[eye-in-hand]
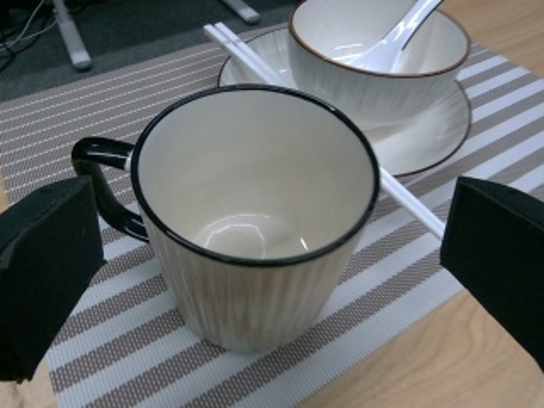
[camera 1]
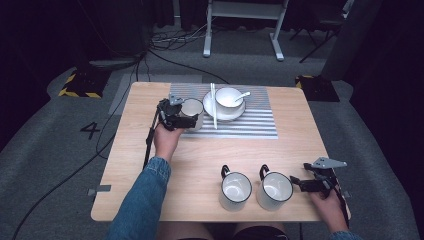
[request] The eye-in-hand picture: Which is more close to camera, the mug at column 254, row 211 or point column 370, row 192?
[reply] point column 370, row 192
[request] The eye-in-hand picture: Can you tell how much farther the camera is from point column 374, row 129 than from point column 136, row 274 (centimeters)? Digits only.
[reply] 6.7
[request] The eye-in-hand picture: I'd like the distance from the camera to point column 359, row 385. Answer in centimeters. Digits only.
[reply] 18.4
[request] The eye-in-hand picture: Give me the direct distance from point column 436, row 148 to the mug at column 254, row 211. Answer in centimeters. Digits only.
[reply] 13.7
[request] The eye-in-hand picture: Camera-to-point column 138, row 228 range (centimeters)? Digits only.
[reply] 19.8
